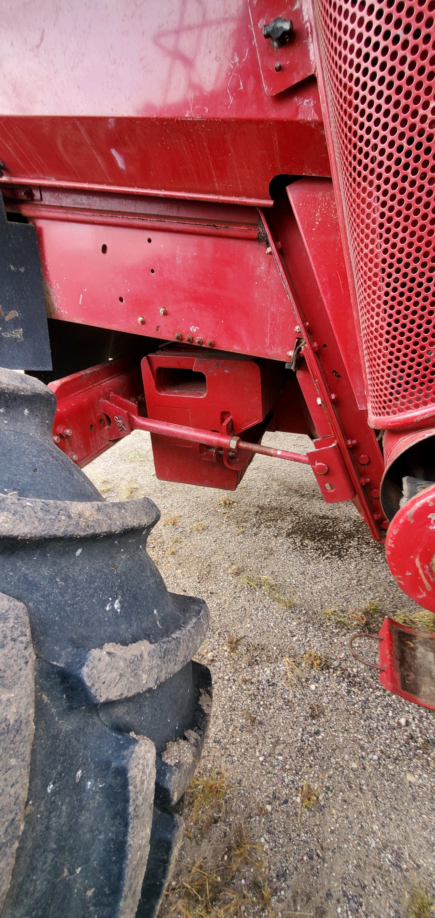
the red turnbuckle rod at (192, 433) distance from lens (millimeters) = 1560
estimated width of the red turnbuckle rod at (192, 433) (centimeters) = 3
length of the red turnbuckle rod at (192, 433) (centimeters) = 64
